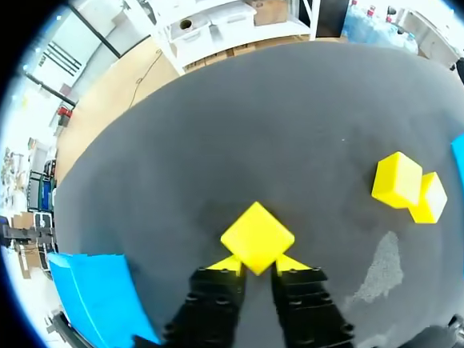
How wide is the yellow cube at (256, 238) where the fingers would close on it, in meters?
To fit around the yellow cube at (256, 238), the fingers should spread 0.033 m.
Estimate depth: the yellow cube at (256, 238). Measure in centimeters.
The range from the camera to the yellow cube at (256, 238) is 9.5 cm.
